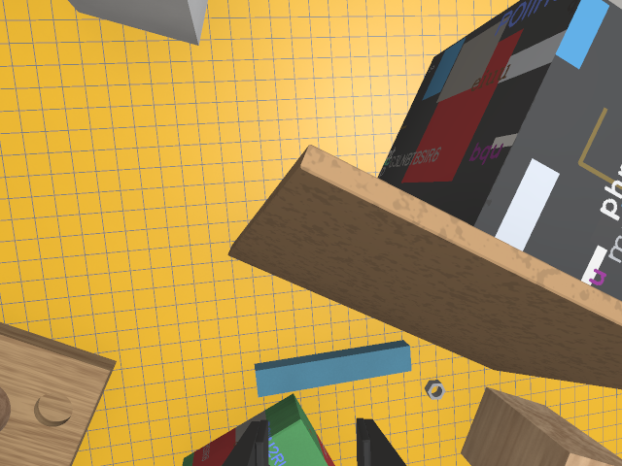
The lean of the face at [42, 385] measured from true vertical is 90°.
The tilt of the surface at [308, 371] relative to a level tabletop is 0°.
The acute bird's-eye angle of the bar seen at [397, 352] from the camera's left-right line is 6°.
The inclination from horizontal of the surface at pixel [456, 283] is 72°.
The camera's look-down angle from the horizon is 79°.
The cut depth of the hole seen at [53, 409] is 0.5 cm.
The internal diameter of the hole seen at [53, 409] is 1.7 cm.
